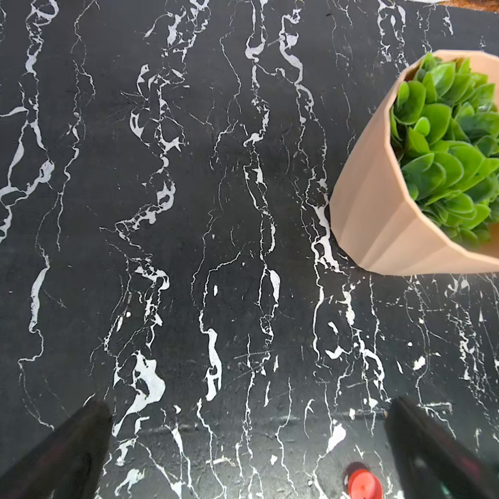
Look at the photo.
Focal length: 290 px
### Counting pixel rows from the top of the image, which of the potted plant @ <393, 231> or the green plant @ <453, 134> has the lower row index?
The green plant.

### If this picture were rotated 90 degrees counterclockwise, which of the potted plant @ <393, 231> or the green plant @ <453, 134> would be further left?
The green plant.

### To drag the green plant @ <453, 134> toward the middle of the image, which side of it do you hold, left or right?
Left.

